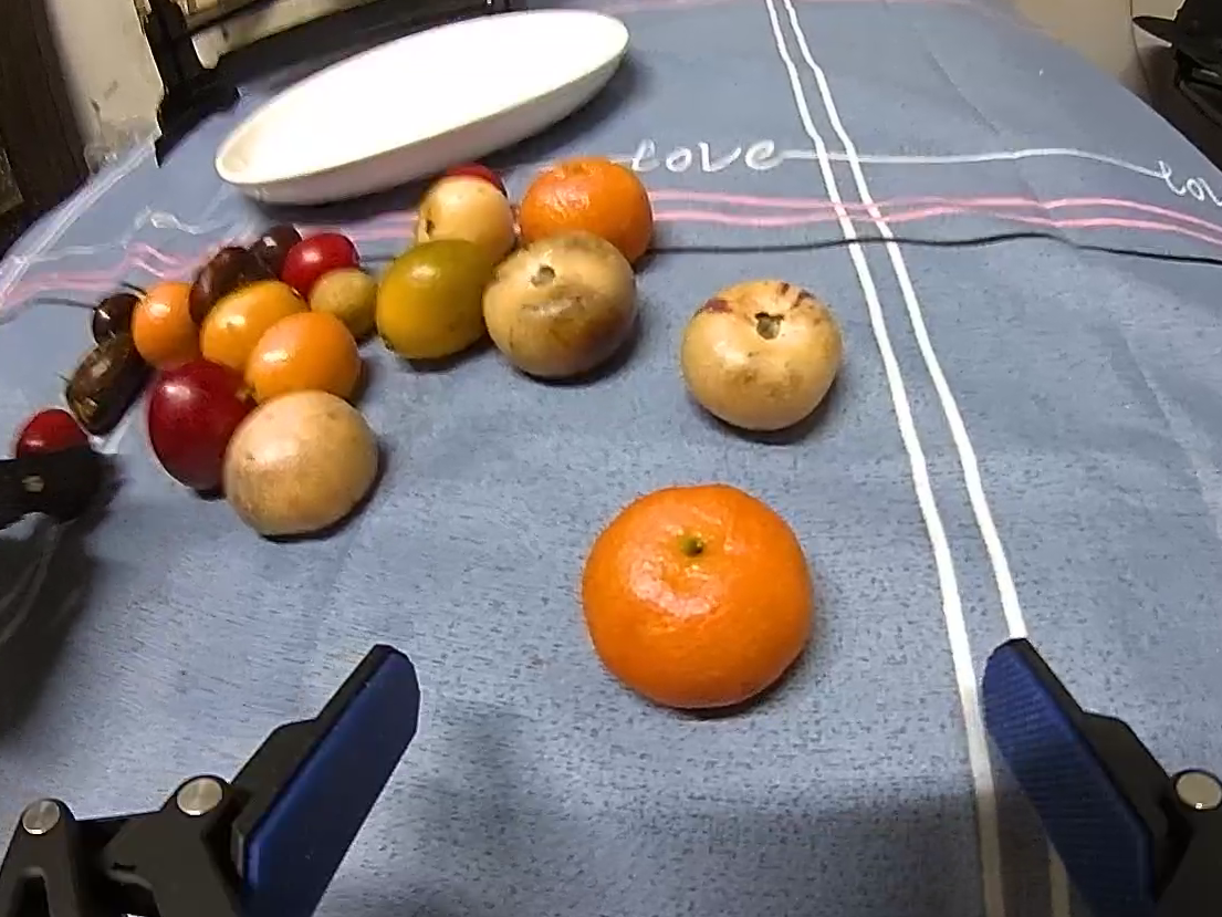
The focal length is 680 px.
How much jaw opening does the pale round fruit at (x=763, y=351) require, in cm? ~3.9 centimeters
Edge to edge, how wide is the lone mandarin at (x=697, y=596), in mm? ~43 millimeters
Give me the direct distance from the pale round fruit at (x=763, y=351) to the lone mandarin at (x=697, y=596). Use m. ~0.071 meters
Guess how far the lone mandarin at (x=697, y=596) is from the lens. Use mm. ~113 millimeters
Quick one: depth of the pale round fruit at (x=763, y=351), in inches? ~6.4 inches
